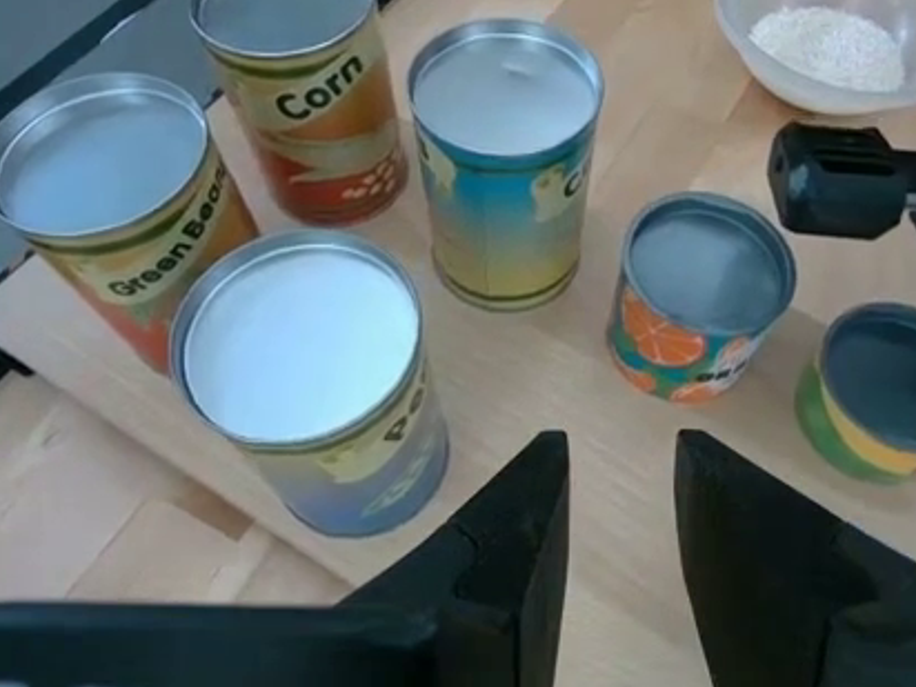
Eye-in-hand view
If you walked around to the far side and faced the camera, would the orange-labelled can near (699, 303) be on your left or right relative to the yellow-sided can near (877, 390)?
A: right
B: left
A

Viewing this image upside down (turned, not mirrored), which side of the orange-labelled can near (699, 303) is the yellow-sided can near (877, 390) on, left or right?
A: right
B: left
B

